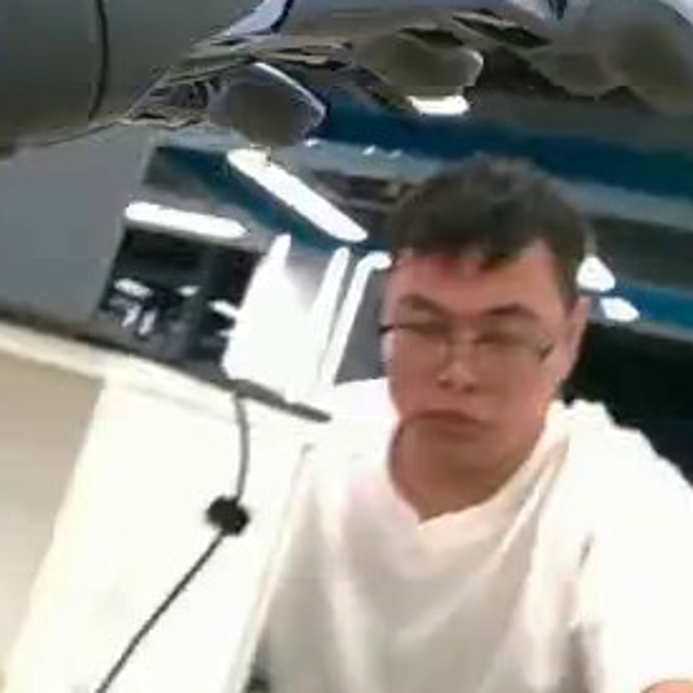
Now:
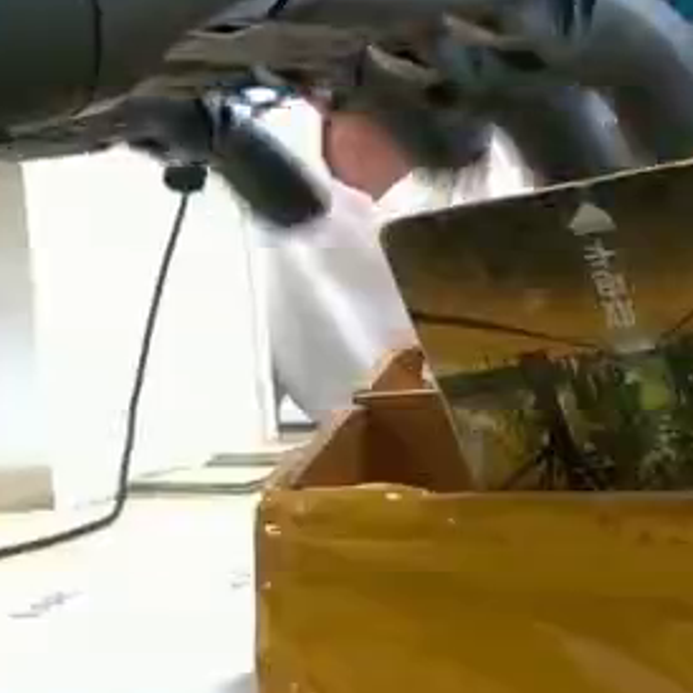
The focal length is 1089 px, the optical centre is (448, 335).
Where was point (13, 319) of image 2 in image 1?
[33, 516]
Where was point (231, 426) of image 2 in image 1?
out of view
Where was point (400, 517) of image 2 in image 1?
out of view
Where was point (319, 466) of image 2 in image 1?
out of view
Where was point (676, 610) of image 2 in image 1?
out of view
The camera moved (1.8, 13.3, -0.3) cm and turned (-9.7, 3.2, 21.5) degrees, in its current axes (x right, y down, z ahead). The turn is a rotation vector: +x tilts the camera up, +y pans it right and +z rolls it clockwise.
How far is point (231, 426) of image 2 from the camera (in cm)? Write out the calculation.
Match in image 1: out of view, so can't triangulate
Depth ≈ 72.5 cm
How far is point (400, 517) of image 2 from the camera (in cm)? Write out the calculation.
Match in image 1: out of view, so can't triangulate
Depth ≈ 14.9 cm
